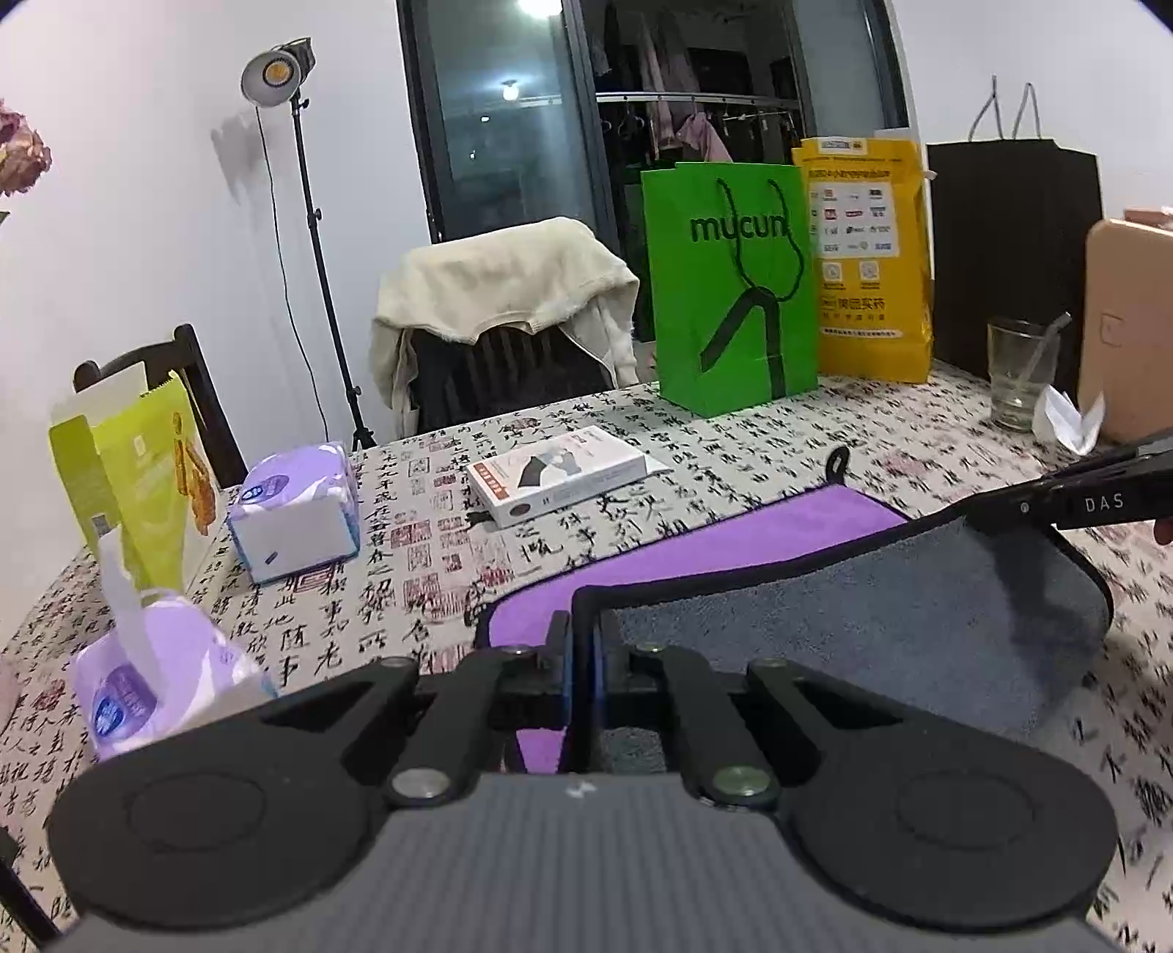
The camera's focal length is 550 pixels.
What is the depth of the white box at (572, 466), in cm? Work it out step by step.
Actual size ≈ 13.5 cm
Opposite edges: (481, 498), (630, 446)
Size in pixels = √((630 − 481)² + (498 − 446)²) = 158 px
Distance = focal length × actual size / size in pixels = 550 × 13.5 / 158 = 47.0 cm
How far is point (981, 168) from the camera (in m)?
0.467
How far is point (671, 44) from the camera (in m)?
2.485
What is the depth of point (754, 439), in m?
0.503
